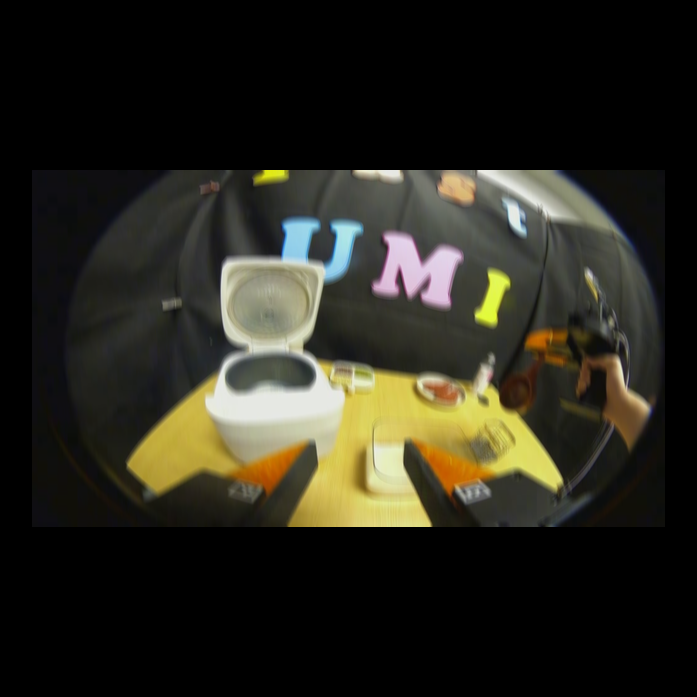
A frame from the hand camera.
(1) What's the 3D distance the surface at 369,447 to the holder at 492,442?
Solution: I get 305 mm.
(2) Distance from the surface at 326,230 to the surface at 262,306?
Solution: Straight line: 496 mm.
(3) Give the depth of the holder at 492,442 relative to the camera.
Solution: Somewhere near 336 mm.
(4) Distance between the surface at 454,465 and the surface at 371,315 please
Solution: 758 mm or so.
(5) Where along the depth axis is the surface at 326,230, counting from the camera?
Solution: About 672 mm from the camera.
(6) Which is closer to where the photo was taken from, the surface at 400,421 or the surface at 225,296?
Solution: That's the surface at 225,296.
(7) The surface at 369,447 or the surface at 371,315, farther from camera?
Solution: I think the surface at 371,315.
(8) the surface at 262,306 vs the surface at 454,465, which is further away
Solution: The surface at 262,306 is deeper.
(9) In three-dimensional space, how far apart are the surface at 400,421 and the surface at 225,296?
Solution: The distance is about 592 mm.
